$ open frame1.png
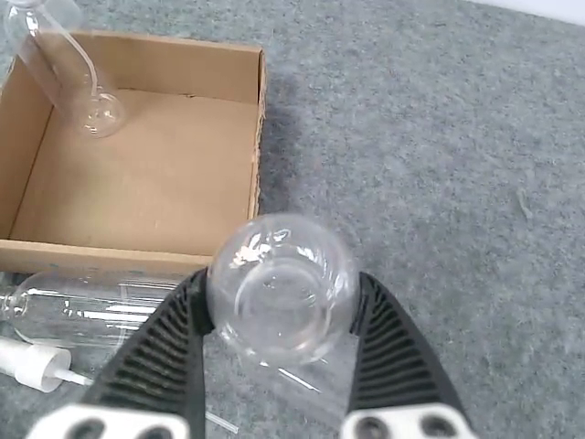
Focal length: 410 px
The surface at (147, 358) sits 9.3 centimetres from the camera.
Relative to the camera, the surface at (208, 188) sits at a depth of 32.2 centimetres.
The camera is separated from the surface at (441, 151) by 36.6 centimetres.
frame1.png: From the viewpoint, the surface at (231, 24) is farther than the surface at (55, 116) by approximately 6.9 centimetres.
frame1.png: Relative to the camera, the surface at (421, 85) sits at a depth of 39.8 centimetres.
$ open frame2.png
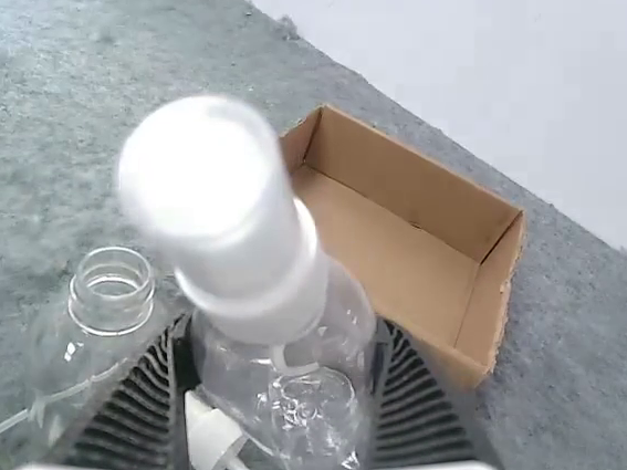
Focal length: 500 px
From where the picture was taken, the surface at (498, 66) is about 49.0 centimetres away.
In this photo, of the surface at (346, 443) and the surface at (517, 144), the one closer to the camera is the surface at (346, 443).
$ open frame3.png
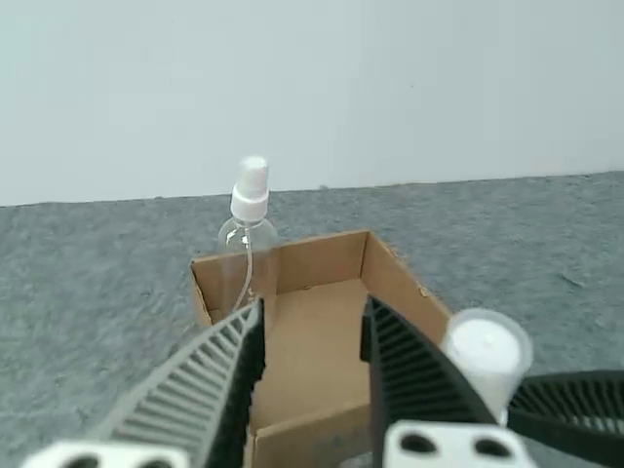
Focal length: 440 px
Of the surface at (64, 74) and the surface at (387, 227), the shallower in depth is the surface at (64, 74).
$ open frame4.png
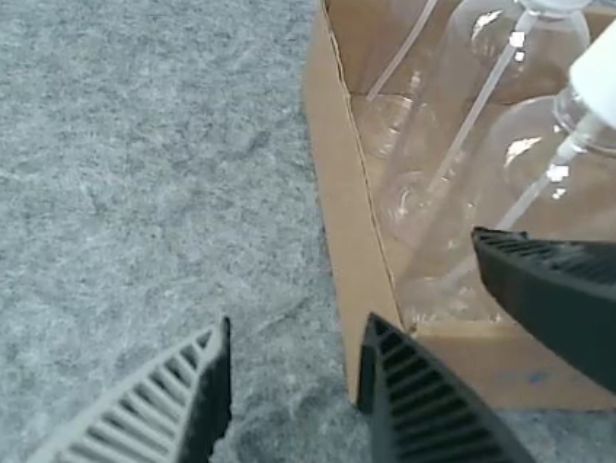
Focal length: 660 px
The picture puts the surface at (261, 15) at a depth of 32.0 centimetres.
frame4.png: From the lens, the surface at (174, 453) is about 9.2 centimetres away.
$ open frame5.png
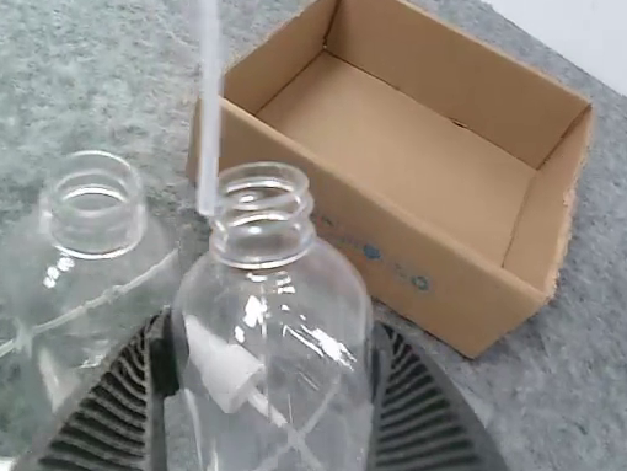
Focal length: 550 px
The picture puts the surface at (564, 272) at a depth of 28.7 centimetres.
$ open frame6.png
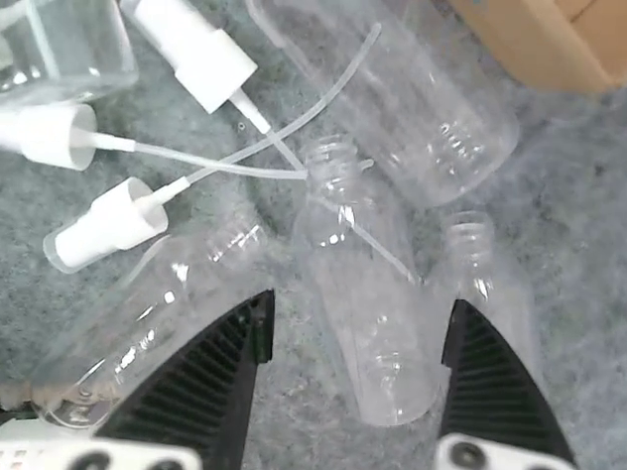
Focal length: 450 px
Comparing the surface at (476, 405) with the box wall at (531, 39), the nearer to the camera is the surface at (476, 405).
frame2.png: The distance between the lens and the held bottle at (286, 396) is 11.4 centimetres.
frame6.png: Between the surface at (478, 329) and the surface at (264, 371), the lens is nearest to the surface at (478, 329).
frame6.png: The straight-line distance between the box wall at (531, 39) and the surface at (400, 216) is 8.0 centimetres.
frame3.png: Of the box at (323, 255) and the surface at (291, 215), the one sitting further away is the surface at (291, 215).
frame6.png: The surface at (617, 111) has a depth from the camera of 17.3 centimetres.
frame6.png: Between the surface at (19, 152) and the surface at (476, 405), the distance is 16.7 centimetres.
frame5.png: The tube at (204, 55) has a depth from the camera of 30.7 centimetres.
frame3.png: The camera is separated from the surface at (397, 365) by 9.9 centimetres.
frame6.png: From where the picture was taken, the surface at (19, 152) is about 16.1 centimetres away.
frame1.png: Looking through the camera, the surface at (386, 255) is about 31.4 centimetres away.
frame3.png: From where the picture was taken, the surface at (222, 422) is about 8.2 centimetres away.
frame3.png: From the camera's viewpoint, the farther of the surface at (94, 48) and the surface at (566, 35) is the surface at (566, 35).
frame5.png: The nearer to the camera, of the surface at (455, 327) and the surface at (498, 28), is the surface at (455, 327).
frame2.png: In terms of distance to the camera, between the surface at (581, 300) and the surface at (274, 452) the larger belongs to the surface at (581, 300).
